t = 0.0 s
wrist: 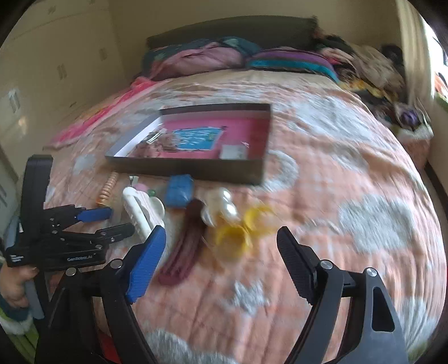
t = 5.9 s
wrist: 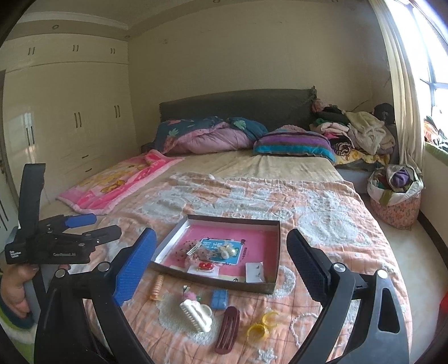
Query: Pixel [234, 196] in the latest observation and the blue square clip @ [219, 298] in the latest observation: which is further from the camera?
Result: pixel [234, 196] in the latest observation
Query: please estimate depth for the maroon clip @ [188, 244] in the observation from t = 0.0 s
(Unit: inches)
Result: 7.1 in
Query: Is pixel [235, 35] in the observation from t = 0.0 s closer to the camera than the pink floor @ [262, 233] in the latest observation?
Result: no
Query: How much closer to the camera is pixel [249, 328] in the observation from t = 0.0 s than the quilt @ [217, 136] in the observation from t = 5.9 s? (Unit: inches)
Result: 53.2 in
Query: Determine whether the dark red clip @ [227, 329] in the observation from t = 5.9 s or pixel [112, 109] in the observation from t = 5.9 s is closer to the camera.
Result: the dark red clip @ [227, 329] in the observation from t = 5.9 s
